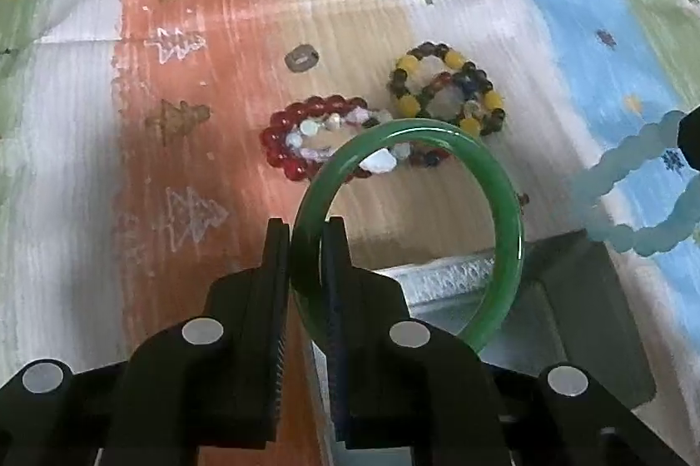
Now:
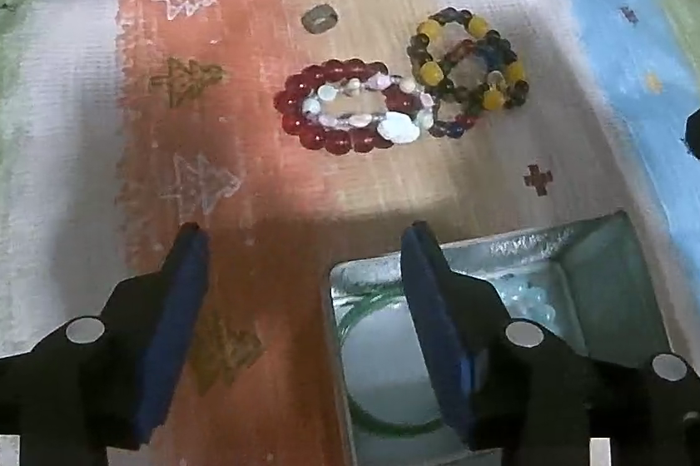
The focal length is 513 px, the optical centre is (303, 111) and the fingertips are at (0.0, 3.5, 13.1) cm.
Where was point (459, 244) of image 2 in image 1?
[430, 265]
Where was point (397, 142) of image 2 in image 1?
[375, 172]
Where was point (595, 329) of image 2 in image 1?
[576, 343]
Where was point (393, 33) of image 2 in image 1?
[372, 70]
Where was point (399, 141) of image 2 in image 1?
[378, 171]
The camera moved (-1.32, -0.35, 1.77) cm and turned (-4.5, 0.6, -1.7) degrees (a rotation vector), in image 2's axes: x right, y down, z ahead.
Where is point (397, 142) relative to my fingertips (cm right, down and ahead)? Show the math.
Same point in image 1: (375, 172)
Lens distortion: small
Corrected for the turn = (375, 172) rotated by (4.5, -0.6, 1.7) degrees = (368, 133)
Disparity in x = 368 − 397 = -29 px
Pixels from centre = 368 − 303 = 65 px
Depth = (focal length × move right − pixels from centre × move ahead) / disparity = (513 × (-1.32) − 65 × 1.77) / (-29) = (-677.16 − 115.05) / (-29) = -792.21 / (-29) = 27.3 cm
Right of the camera = (x − centre x) × depth / focal length = (397 − 303) × 27.3 / 513 = 5.0 cm
Down from the camera = (y − centre y) × depth / focal length = (142 − 111) × 27.3 / 513 = 1.6 cm
From the fingertips = (right, down, depth) − fingertips = (5.0, 1.6, 27.3) − (0.0, 3.5, 13.1) = (5.0, -1.9, 14.2) cm
Would closing now pinch that exact spot? no
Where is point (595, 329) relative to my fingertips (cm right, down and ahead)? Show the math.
Same point in image 1: (576, 343)
Lens distortion: too large to triangulate
Depth ≈ 20.6 cm
Right of the camera ≈ 14.4 cm
Down from the camera ≈ 10.7 cm
From the fingertips = (right, down, depth) − fingertips = (14.4, 10.7, 20.6) − (0.0, 3.5, 13.1) = (14.4, 7.2, 7.5) cm
Would closing now pinch that exact spot? no
